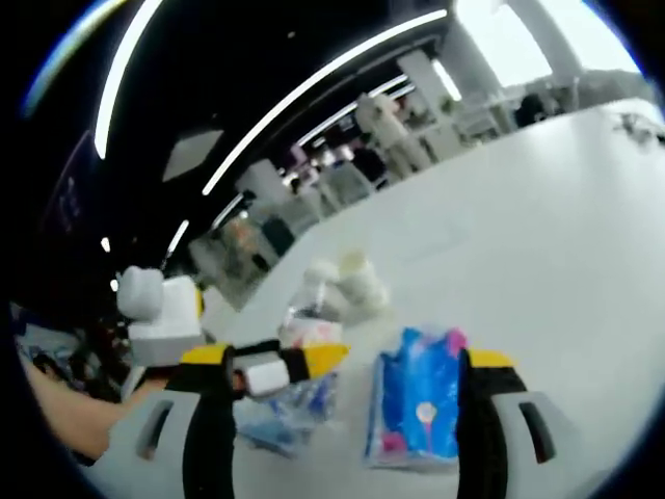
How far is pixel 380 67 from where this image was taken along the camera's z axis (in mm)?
3868

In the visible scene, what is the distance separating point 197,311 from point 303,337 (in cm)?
9.4

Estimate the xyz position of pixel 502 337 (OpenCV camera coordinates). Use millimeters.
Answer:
(157, 84, 165)

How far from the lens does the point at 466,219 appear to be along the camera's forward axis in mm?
371

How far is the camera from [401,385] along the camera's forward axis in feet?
0.550

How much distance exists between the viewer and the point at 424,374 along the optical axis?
0.558 ft

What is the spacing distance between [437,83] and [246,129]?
4.399m

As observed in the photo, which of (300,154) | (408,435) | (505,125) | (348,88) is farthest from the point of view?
(348,88)

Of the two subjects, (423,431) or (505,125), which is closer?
(423,431)

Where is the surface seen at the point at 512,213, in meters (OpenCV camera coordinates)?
(0.290, -0.066, 0.294)

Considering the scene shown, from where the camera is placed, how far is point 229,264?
462.4 centimetres

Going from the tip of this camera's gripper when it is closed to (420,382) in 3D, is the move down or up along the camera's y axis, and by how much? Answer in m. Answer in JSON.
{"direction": "down", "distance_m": 0.059}

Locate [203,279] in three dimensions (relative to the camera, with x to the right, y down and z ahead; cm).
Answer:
(-334.0, 63.8, 445.6)

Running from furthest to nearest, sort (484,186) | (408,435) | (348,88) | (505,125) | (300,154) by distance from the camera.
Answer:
1. (348,88)
2. (300,154)
3. (505,125)
4. (484,186)
5. (408,435)

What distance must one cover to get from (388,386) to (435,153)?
9.810ft

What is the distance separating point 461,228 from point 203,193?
5772 millimetres

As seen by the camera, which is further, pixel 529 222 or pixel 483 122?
pixel 483 122

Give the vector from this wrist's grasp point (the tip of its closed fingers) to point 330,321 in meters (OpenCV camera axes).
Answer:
(-0.024, 0.012, 0.079)

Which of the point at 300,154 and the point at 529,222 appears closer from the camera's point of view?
the point at 529,222

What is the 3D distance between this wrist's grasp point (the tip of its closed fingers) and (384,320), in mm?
177

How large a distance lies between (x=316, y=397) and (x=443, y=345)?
0.133m

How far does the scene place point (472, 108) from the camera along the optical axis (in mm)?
2032

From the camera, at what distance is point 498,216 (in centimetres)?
31.4

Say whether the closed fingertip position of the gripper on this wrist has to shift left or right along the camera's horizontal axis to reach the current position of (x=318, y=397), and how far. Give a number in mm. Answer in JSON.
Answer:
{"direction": "left", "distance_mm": 35}

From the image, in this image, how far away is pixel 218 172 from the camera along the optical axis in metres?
4.185

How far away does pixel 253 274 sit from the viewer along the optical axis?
15.605 ft

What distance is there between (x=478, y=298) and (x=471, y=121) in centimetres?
298.5
